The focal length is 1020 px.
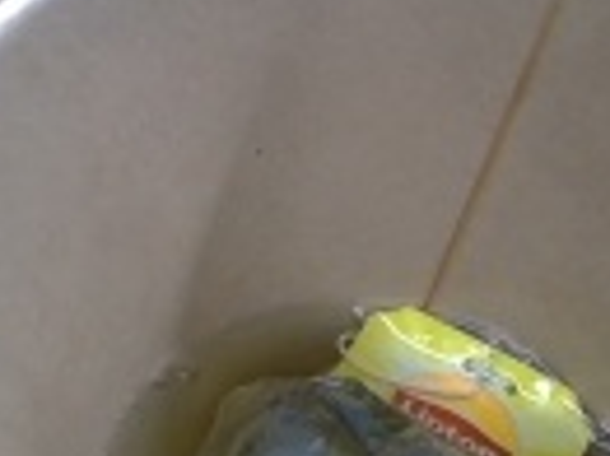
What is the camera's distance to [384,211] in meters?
0.15

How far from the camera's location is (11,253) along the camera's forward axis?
0.297ft

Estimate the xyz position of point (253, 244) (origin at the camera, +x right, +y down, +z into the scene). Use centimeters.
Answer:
(-0.7, 0.2, 14.0)

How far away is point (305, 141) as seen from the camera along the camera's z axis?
13.4 cm

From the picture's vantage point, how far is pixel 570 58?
123mm

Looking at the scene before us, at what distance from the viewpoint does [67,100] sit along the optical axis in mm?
95

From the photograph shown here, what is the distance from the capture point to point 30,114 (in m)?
0.09

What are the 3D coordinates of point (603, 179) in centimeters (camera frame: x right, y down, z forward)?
(3.8, -0.6, 12.9)

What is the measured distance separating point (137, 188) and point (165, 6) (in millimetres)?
21

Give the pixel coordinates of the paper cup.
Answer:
[467, 346]

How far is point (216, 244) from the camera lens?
0.439ft

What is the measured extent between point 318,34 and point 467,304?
0.176 feet

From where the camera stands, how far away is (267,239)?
141 mm

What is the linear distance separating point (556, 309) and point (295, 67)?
0.05m
